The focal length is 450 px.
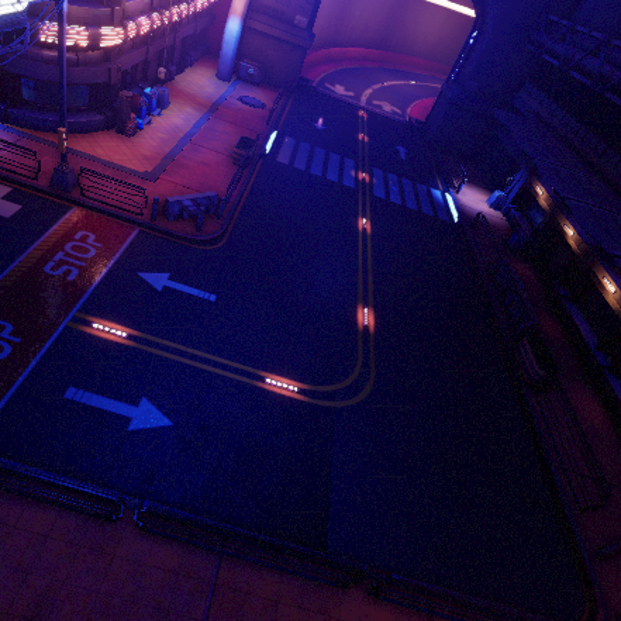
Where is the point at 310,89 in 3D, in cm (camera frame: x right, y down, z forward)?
(-24, -1957, 4074)

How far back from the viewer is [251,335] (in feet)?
50.5

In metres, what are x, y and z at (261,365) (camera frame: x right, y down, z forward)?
(-1.68, 1.81, 14.54)

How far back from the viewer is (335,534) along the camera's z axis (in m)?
11.2

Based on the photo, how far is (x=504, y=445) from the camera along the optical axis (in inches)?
622

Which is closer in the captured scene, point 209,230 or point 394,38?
point 209,230

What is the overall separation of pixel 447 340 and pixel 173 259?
11565 millimetres

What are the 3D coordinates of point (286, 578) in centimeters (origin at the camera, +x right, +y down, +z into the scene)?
(-58, 596, 985)

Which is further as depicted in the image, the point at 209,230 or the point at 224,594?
the point at 209,230

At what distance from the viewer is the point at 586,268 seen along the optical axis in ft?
75.5

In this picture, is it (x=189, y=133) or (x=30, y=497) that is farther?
(x=189, y=133)

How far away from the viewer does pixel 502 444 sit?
1580 cm

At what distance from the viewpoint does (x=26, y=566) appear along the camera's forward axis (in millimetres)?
8171

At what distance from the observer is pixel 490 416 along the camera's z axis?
16664 millimetres

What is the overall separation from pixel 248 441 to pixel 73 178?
13.1 meters

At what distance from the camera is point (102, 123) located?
22.0 m

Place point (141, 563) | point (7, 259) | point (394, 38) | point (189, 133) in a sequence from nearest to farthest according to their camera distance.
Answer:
point (141, 563) → point (7, 259) → point (189, 133) → point (394, 38)

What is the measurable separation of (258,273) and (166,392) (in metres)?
7.12

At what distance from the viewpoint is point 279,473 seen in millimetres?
11903

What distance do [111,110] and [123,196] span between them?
7.95 m

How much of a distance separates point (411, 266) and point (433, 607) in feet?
51.3

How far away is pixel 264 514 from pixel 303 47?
35.7 m

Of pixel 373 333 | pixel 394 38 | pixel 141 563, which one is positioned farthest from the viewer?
pixel 394 38
